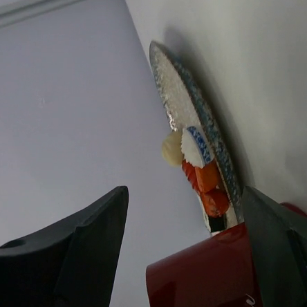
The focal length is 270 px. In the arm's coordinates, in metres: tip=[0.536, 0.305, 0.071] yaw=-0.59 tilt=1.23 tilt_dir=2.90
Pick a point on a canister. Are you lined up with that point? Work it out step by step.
Canister: at (199, 279)
Where the gripper would land if it went straight down: (278, 153)
Offset right in the picture ≈ 0.046 m (measured in the arm's xy plane; from this camera angle, the point appears left of the landing spot)
Offset up in the picture ≈ -0.013 m
Picture right, in the arm's axes = (cos(yaw), sin(yaw)) = (cos(-0.59), sin(-0.59)) = (0.831, -0.556)
Picture up, in the arm's axes = (-sin(yaw), cos(yaw)) = (0.556, 0.831)
Move = offset right · picture right + offset up · picture up = 0.046 · (0.831, -0.556) + (-0.013) · (0.556, 0.831) = (0.031, -0.036) m
New position = tip + move = (0.536, 0.305) + (0.031, -0.036) = (0.567, 0.269) m
Length of the move = √(0.031² + (-0.036)²) = 0.048 m
Lined up (within 0.02 m)? 0.048 ≥ 0.02, so no
